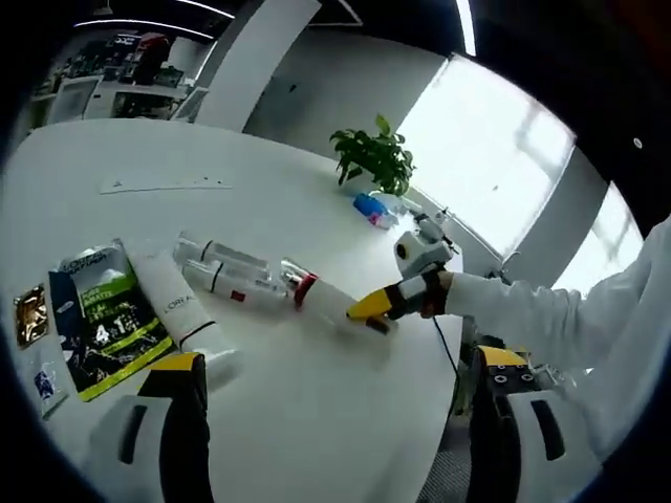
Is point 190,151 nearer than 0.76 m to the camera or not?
yep
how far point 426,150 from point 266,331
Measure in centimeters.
about 243.3 cm
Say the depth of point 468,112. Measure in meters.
about 1.752 m
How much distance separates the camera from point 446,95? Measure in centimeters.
about 182.4 cm
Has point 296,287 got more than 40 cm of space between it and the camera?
nope
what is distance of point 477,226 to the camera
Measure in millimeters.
about 1968 mm
